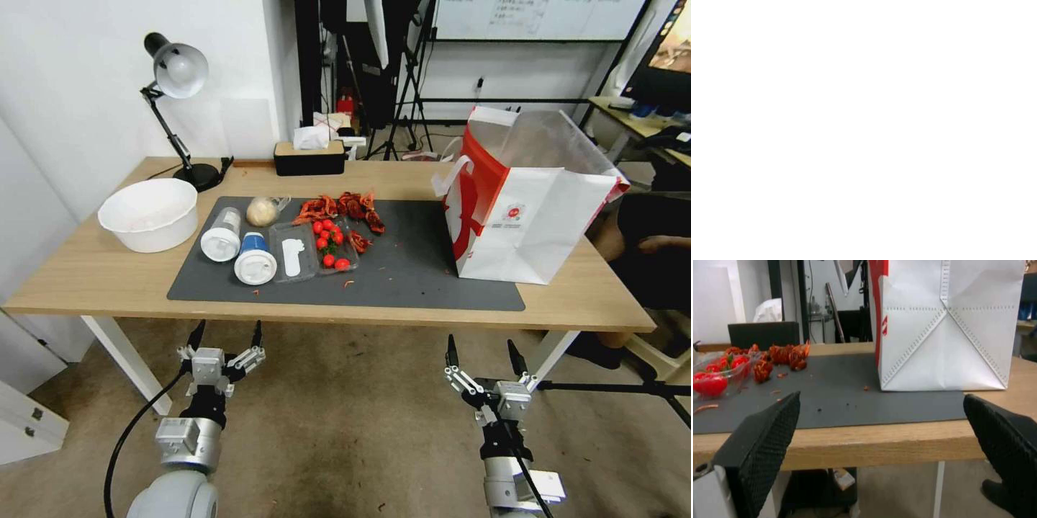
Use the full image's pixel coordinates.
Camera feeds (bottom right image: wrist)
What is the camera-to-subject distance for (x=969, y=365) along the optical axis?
29.6cm

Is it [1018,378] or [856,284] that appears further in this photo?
[856,284]

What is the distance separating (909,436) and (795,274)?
1.229 m

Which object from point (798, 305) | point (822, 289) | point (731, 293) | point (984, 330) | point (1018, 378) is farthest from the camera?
point (822, 289)

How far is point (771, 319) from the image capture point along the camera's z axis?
0.746m

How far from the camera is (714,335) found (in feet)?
2.539

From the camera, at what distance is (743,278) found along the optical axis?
31.31 inches

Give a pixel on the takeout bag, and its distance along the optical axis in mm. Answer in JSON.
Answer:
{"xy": [949, 324], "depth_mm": 292}

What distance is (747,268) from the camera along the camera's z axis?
82.5 centimetres

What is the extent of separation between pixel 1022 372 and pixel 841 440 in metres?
0.374

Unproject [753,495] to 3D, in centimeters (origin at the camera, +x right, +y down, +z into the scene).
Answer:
(-4.3, 3.1, 7.4)

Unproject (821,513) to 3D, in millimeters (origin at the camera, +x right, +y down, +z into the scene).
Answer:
(-256, 547, 1140)

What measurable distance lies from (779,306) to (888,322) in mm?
616

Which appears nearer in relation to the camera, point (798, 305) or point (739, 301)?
point (739, 301)

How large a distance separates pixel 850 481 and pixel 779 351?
2.864ft

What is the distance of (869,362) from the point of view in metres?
0.501

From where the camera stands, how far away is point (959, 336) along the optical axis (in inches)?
11.56

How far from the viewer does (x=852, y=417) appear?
245mm
